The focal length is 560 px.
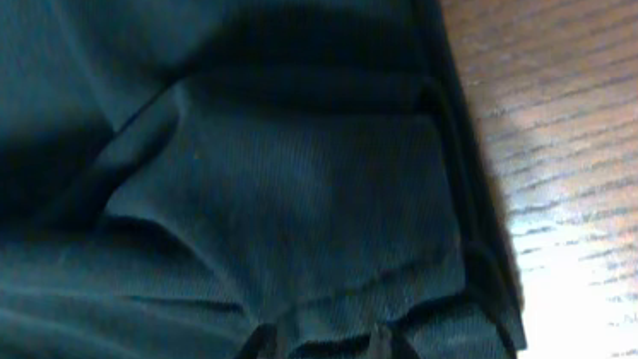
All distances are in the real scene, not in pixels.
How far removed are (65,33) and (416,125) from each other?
95 millimetres

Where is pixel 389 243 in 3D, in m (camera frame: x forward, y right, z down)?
(0.124, 0.016, 0.014)

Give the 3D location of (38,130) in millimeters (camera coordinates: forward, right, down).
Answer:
(167, -84, -15)

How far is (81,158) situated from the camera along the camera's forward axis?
16.6cm

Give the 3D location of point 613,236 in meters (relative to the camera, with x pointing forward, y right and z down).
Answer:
(0.135, 0.072, 0.014)

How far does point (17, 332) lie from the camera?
7.36 inches

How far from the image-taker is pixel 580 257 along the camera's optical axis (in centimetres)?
13.9

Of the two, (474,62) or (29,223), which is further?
(29,223)

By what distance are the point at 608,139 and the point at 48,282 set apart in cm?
15.1

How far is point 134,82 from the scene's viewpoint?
0.482 ft

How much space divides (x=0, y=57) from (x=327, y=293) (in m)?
0.12

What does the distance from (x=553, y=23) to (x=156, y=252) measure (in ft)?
0.36

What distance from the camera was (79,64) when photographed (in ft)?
0.49

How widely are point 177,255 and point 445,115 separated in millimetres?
77

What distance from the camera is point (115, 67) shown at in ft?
0.48

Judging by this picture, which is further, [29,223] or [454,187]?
[29,223]

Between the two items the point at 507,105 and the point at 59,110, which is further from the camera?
the point at 59,110

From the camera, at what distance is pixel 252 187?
129 millimetres

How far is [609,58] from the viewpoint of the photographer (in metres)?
0.12

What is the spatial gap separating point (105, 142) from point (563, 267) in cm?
13.0

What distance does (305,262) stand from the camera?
0.421ft
